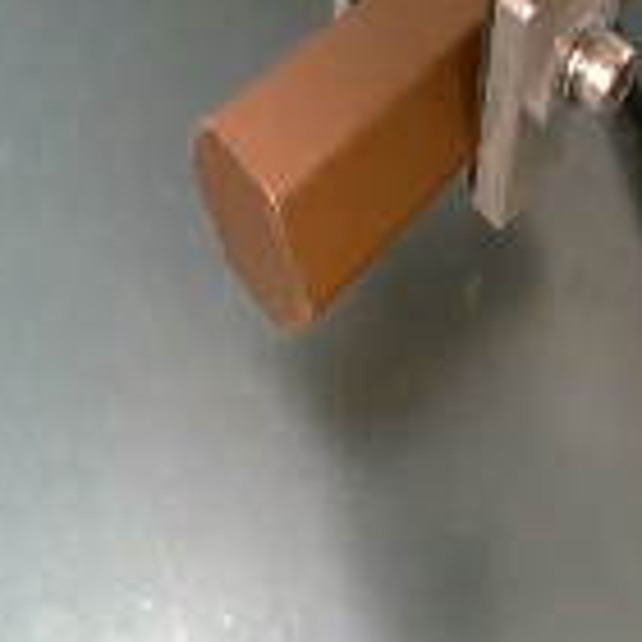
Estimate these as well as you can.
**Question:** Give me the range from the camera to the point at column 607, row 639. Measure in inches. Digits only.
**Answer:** 5.6

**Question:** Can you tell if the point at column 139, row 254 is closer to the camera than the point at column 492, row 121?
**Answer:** No

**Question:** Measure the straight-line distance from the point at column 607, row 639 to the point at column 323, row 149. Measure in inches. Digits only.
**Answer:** 3.7

